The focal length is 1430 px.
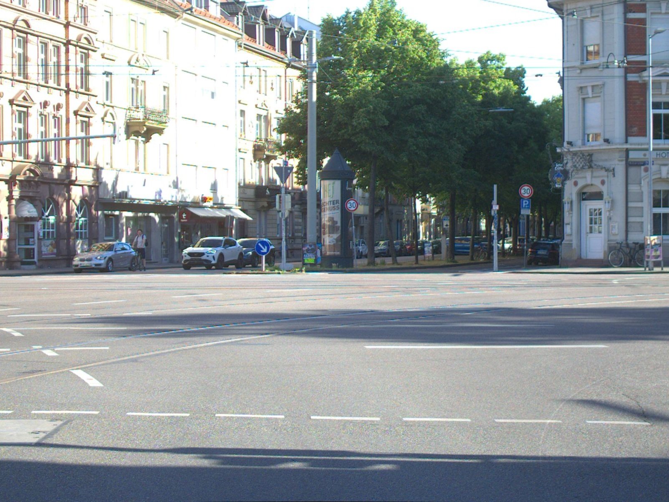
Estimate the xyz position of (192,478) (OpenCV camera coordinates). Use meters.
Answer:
(-0.83, 1.32, 8.35)

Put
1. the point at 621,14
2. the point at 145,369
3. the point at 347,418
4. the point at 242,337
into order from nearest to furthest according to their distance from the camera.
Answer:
1. the point at 347,418
2. the point at 145,369
3. the point at 242,337
4. the point at 621,14

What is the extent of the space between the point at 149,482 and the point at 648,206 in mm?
51436

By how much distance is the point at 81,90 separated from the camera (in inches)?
2886

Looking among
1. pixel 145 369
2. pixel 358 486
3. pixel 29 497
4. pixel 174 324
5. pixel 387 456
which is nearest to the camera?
pixel 29 497

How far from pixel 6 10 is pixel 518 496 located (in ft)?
202

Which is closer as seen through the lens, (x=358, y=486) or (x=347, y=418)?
(x=358, y=486)

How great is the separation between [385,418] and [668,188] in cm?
4904

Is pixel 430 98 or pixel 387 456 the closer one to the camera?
pixel 387 456

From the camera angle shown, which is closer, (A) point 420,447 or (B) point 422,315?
(A) point 420,447

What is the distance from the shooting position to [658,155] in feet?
189

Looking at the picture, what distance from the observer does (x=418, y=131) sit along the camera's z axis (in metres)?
68.6

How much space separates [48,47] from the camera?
7002cm

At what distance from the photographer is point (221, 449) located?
943cm

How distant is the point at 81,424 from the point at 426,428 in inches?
99.1

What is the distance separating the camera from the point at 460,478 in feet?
27.7

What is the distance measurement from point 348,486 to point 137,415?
10.4 ft

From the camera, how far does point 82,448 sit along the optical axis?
365 inches

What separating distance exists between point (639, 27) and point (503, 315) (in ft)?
123

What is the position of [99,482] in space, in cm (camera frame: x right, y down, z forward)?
(-135, 132, 822)

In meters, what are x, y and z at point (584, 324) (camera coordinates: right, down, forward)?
(3.61, 1.06, 20.72)

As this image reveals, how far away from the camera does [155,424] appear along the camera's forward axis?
10.5m

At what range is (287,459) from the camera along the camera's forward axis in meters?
9.00
